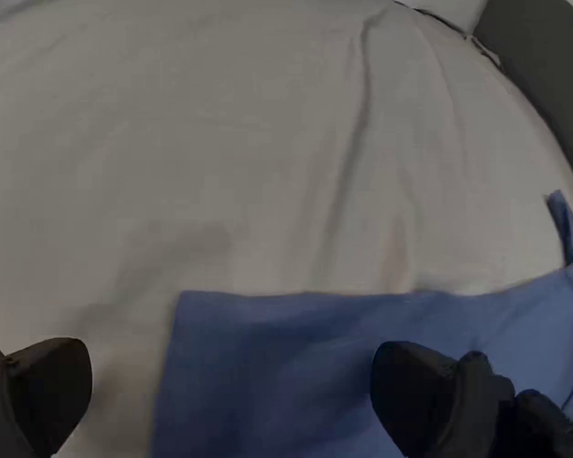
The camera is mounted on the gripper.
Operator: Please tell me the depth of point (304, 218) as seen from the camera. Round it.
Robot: 13cm.
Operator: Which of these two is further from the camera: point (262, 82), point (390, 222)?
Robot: Point (262, 82).
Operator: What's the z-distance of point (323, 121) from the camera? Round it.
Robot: 17cm.
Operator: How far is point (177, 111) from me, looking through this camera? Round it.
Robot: 14cm.
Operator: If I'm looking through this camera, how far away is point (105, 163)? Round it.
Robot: 11cm.
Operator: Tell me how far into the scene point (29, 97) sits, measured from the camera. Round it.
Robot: 12cm.
